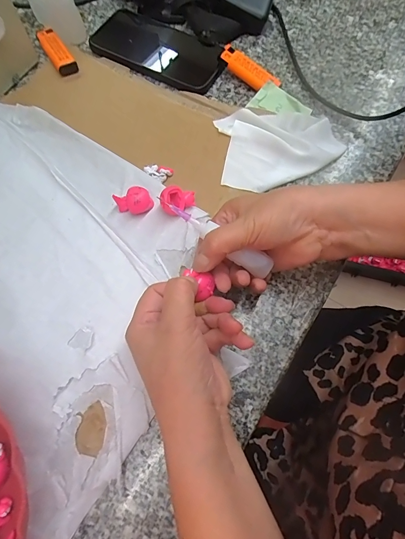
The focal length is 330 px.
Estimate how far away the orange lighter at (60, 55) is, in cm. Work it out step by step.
Opposite edges: (42, 29), (72, 74)
Actual size across the line of sight ≈ 6.7 cm
Apparent size = √((72 − 42)² + (74 − 29)²) = 54 px
Depth = focal length × actual size / apparent size = 330 × 6.7 / 54 = 40.9 cm
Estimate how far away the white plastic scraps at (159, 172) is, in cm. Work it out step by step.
Opposite edges: (144, 166), (167, 180)
Actual size across the line of sight ≈ 2.7 cm
Apparent size = √((167 − 144)² + (180 − 166)²) = 27 px
Depth = focal length × actual size / apparent size = 330 × 2.7 / 27 = 33.0 cm
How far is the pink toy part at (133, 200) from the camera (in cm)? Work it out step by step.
Opposite edges: (118, 208), (150, 195)
Actual size across the line of sight ≈ 3.2 cm
Apparent size = √((150 − 118)² + (208 − 195)²) = 35 px
Depth = focal length × actual size / apparent size = 330 × 3.2 / 35 = 30.2 cm
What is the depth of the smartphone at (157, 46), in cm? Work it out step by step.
Opposite edges: (99, 27), (218, 77)
Actual size across the line of sight ≈ 16.3 cm
Apparent size = √((218 − 99)² + (77 − 27)²) = 129 px
Depth = focal length × actual size / apparent size = 330 × 16.3 / 129 = 41.7 cm
